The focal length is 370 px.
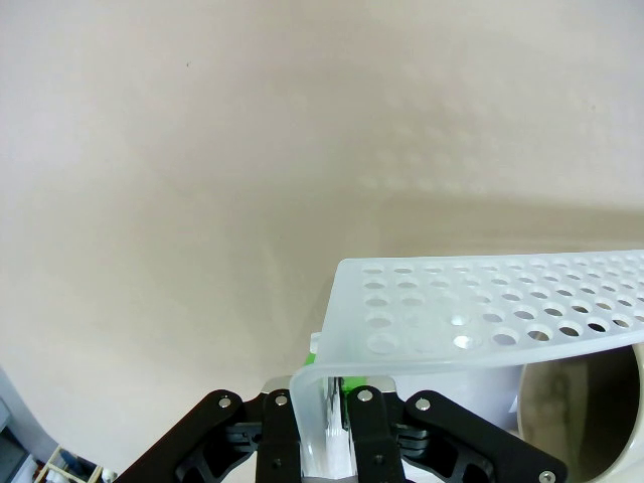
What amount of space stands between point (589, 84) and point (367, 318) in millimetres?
140

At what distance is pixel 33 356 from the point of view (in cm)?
26.5

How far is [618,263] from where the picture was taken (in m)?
0.13

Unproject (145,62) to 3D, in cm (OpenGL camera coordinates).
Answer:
(-8.1, 8.5, -13.9)

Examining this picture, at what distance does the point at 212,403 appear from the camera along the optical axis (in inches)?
3.73

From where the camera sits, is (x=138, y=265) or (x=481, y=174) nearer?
(x=481, y=174)

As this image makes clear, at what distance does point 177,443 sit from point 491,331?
0.09 metres

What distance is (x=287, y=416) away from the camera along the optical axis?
89mm

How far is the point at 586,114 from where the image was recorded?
125mm

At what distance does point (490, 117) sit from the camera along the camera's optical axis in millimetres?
134

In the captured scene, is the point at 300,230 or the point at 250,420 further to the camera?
the point at 300,230

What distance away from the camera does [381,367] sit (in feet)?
0.30

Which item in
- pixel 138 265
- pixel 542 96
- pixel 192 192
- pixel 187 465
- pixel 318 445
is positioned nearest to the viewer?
pixel 187 465

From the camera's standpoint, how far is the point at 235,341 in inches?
8.10

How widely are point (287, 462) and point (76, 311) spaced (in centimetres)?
22.4

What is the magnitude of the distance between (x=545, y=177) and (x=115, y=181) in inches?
8.34

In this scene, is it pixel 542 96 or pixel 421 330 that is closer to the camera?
pixel 421 330

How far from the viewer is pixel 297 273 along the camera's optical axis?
17.9cm

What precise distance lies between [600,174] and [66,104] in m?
0.27

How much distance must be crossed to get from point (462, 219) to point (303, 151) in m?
0.08

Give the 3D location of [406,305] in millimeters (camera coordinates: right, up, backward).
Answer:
(27, -19, -115)

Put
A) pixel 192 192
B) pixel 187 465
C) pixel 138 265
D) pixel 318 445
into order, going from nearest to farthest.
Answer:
1. pixel 187 465
2. pixel 318 445
3. pixel 192 192
4. pixel 138 265

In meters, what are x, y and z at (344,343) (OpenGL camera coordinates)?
(0.006, -0.027, -0.100)
